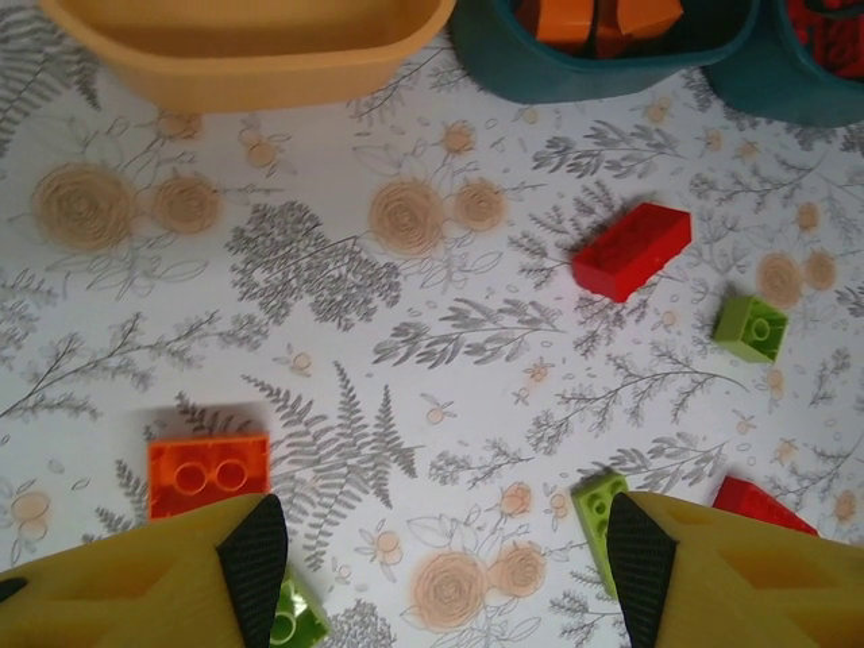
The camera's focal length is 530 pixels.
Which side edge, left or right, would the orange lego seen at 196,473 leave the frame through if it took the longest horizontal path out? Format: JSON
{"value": "right"}

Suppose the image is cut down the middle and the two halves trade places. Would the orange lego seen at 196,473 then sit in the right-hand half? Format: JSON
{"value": "yes"}

